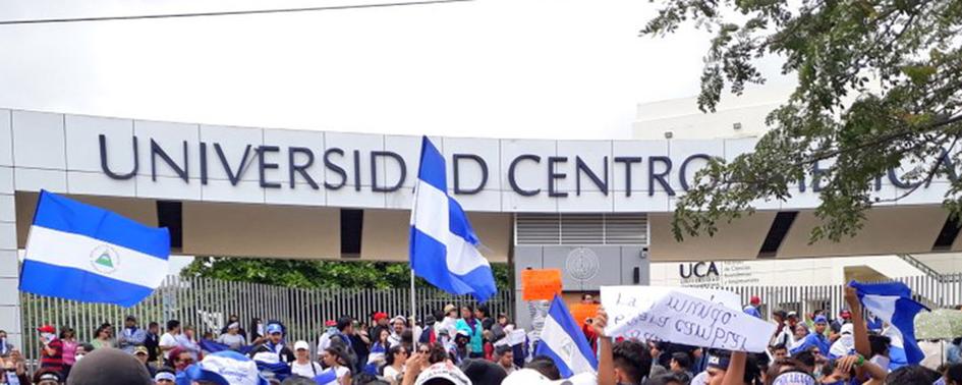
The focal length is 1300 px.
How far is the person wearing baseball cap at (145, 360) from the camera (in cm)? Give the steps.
Endpoints: (135, 347), (156, 371)
Actual size: about 38.8 cm
Size in pixels = sqrt((156 - 135)^2 + (371 - 347)^2) = 32 px
Distance from the camera = focal length * actual size / size in pixels = 1300 * 38.8 / 32 = 1576.2 cm
